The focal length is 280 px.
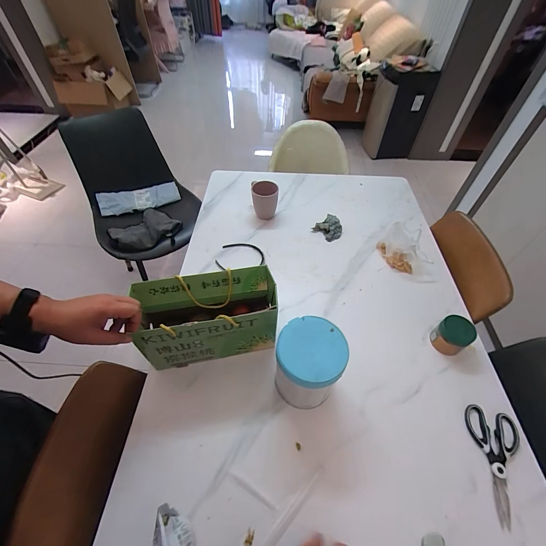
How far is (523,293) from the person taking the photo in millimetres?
1269

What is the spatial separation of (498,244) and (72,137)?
6.785 ft

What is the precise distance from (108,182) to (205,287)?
105.0cm

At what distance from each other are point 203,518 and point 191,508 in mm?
26

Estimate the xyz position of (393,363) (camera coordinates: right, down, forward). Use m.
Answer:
(0.288, 0.215, 0.669)

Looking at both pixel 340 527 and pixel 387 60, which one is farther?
pixel 387 60

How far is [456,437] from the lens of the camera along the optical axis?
0.559 meters

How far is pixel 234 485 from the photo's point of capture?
0.512 metres

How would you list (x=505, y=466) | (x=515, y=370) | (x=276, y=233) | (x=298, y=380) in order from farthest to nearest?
(x=276, y=233) → (x=515, y=370) → (x=505, y=466) → (x=298, y=380)

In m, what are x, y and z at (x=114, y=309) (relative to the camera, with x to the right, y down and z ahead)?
(-0.260, 0.060, 0.461)

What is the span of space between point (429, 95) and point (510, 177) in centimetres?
125.4

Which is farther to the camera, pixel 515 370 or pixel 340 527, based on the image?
pixel 515 370

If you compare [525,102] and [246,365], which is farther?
[525,102]

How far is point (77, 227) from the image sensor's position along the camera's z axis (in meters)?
1.950

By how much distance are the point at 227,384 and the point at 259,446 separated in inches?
6.47

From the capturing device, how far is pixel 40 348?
1.508ft

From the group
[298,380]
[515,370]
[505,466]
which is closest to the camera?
[298,380]

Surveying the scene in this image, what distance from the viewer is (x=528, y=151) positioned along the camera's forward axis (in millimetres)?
1378

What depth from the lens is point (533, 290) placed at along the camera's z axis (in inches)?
48.24

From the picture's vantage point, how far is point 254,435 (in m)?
0.562

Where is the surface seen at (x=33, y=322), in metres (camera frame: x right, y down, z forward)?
(-0.363, 0.076, 0.424)

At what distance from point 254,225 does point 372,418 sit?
654 mm

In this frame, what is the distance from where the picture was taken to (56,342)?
2.120 feet
